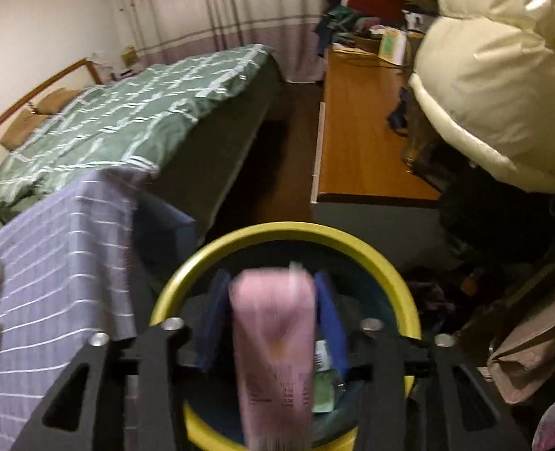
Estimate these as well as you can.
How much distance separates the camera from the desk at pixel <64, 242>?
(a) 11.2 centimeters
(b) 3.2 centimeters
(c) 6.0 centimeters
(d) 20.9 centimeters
d

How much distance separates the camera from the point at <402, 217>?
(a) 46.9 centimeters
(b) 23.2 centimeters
a

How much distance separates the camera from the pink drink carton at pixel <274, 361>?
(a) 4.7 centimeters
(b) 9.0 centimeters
b

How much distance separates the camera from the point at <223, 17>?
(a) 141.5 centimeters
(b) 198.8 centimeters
b

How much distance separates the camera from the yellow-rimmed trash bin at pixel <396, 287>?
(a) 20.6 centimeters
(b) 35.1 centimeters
a

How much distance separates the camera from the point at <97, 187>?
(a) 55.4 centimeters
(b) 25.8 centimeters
b

